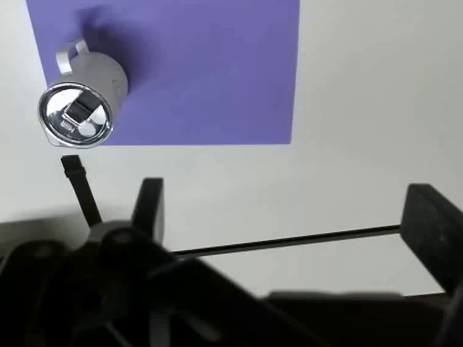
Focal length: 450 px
Determine the physical width of the mug. Reply in plain English.
Answer:
The estimated width of the mug is 8.0 cm.
Okay, and how long is the mug? Reply in plain English.
Answer:
Lengthwise, the mug comes in at around 12.4 cm.
What's the range from the camera to the mug? Reply in plain English.
Answer:
From the viewpoint of this photo, the mug is 50.4 cm away.
